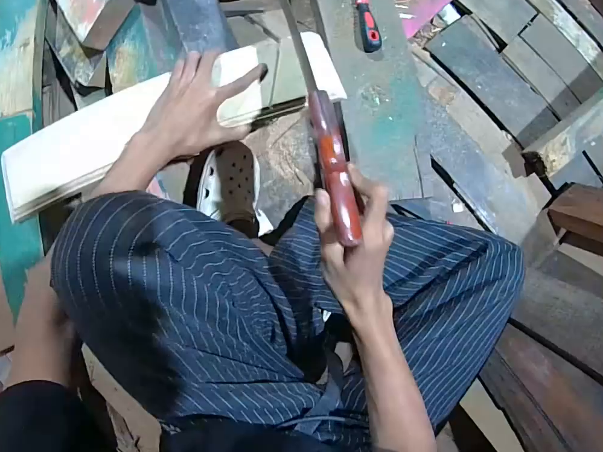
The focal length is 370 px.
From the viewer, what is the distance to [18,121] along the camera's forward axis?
471 millimetres

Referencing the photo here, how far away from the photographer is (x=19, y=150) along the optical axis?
14.81 inches

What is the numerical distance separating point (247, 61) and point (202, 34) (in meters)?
0.13

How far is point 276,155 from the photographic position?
66.1 centimetres

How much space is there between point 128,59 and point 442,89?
559mm

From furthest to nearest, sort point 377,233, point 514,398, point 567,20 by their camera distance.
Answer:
point 567,20, point 514,398, point 377,233

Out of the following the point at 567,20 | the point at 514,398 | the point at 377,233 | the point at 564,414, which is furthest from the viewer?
the point at 567,20

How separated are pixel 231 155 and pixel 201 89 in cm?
18.2

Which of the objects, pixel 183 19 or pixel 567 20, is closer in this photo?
pixel 183 19

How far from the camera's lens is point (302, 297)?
1.672 ft

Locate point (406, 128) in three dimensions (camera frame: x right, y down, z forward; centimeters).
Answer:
(16.8, -15.6, 56.2)

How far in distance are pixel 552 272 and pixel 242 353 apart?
0.55m

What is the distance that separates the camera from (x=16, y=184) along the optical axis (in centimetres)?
38.2

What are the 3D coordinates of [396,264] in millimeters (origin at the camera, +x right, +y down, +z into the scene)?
(137, 54, 526)

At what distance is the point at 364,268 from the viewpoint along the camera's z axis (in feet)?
1.09

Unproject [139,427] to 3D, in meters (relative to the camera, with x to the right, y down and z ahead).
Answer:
(-0.333, 0.413, 0.631)

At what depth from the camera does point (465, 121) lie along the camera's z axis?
2.121ft

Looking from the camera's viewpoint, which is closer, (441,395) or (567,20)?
(441,395)

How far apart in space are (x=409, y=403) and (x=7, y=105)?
74.5cm

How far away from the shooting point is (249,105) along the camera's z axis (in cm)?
43.3

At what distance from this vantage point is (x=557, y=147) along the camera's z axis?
55.8 cm

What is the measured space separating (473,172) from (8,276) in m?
0.86

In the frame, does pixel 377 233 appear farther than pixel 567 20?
No
